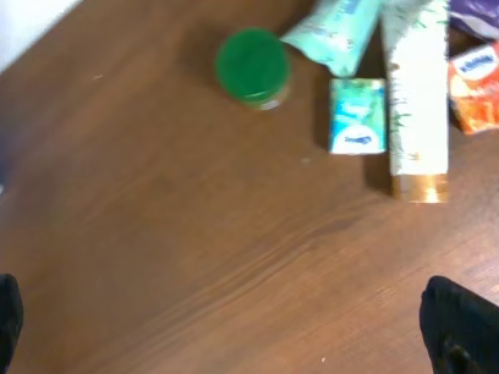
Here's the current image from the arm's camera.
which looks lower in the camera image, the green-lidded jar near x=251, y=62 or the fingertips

In the camera image, the fingertips appear lower than the green-lidded jar near x=251, y=62.

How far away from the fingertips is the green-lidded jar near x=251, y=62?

30.1 centimetres away.

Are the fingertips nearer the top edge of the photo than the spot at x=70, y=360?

Yes.

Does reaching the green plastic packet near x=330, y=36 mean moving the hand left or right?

right

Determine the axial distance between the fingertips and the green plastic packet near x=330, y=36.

That'd be 34.1 centimetres.

